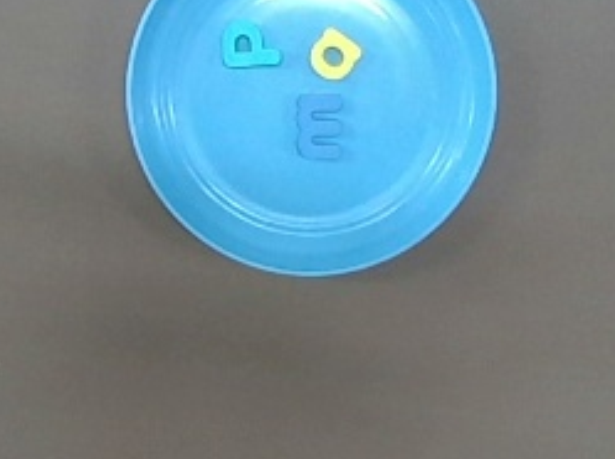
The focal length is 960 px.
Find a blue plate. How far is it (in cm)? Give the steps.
Pixel: (314, 77)
Opposite edges: (127, 92), (495, 92)
Size in pixels = 495 - 127 = 368 px
Physical size ≈ 19.7 cm
Depth = focal length * physical size / size in pixels = 960 * 19.7 / 368 = 51.4 cm
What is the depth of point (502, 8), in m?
0.524
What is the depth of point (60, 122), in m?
0.541
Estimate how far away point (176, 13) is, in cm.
51.6
